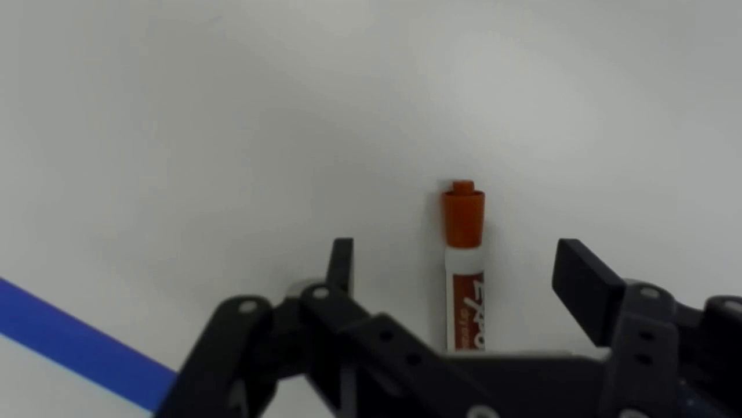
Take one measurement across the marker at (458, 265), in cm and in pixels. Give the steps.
Physical span ≈ 1.7 cm
Edge pixels: (445, 265), (483, 265)
Apparent span = 483 − 445 = 38 px
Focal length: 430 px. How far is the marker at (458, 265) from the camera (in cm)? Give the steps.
Depth = focal length × physical span / apparent span = 430 × 1.7 / 38 = 19.2 cm
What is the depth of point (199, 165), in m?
0.180
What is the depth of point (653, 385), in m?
0.077
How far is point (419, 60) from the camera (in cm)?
17.7
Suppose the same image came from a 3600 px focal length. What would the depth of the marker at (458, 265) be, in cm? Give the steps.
Depth = focal length × physical span / apparent span = 3600 × 1.7 / 38 = 161.1 cm
